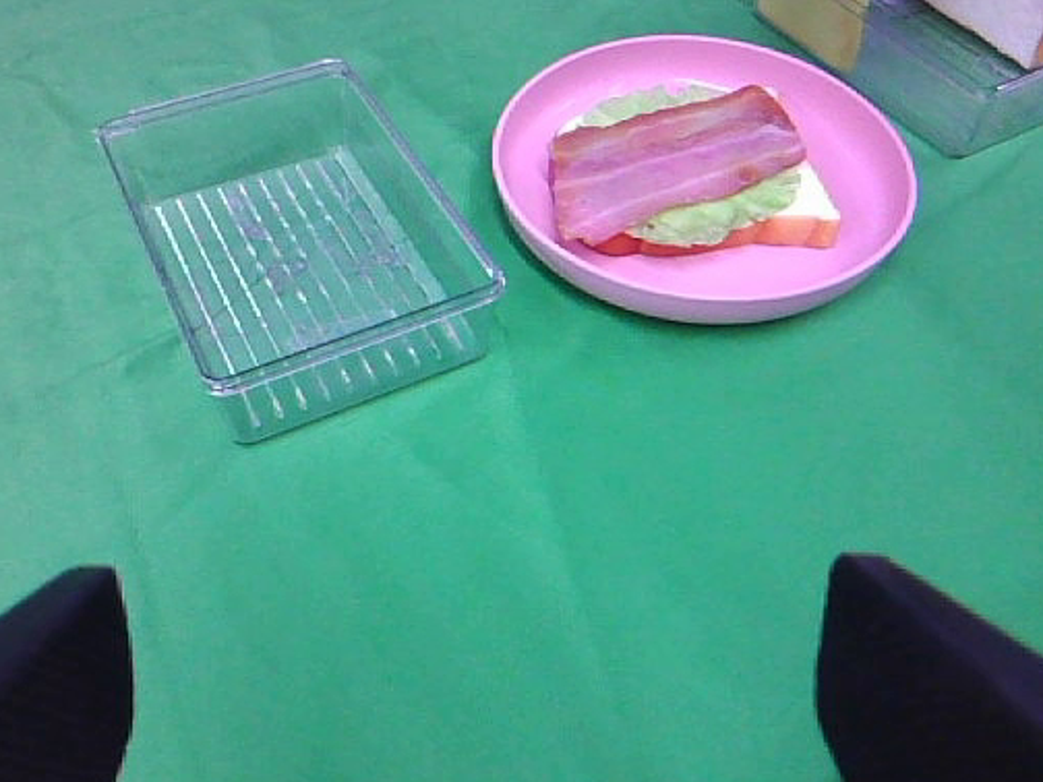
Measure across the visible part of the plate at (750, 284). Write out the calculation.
Real size ~ 20.8 cm
Edges: (495, 179), (915, 179)
Apparent size = 915 - 495 = 420 px
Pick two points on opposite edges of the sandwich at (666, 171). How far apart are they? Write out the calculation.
Real size ~ 13.5 cm
Edges: (550, 178), (811, 163)
Apparent size = sqrt((811 - 550)**2 + (178 - 163)**2) = 261 px
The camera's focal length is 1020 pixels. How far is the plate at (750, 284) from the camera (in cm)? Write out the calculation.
Distance from the camera = focal length * real size / apparent size = 1020 * 20.8 / 420 = 50.5 cm
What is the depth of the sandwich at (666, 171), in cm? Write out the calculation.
Distance from the camera = focal length * real size / apparent size = 1020 * 13.5 / 261 = 52.8 cm
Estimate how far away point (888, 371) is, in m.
0.469
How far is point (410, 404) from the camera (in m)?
0.454
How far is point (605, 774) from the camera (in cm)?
35.2
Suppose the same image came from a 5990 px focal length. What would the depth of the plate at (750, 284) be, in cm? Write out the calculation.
Distance from the camera = focal length * real size / apparent size = 5990 * 20.8 / 420 = 296.6 cm
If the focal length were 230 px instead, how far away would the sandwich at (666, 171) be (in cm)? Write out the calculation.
Distance from the camera = focal length * real size / apparent size = 230 * 13.5 / 261 = 11.9 cm
